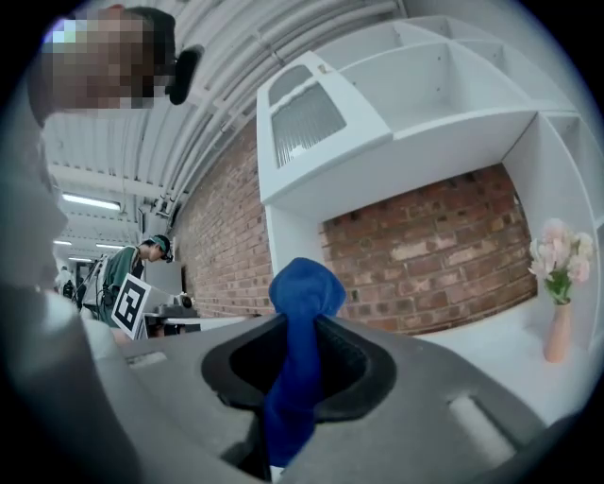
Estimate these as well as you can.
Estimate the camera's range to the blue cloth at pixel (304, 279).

In camera coordinates, the blue cloth at pixel (304, 279) has a depth of 11.5cm.

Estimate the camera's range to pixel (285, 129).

In camera coordinates, pixel (285, 129) has a depth of 32.0cm.

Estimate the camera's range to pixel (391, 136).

In camera coordinates, pixel (391, 136) has a depth of 18.1cm.

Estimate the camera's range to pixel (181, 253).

In camera coordinates, pixel (181, 253) has a depth of 185.4cm.

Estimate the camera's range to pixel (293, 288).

In camera coordinates, pixel (293, 288) has a depth of 11.0cm.

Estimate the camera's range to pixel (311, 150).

In camera coordinates, pixel (311, 150) has a depth of 25.7cm.

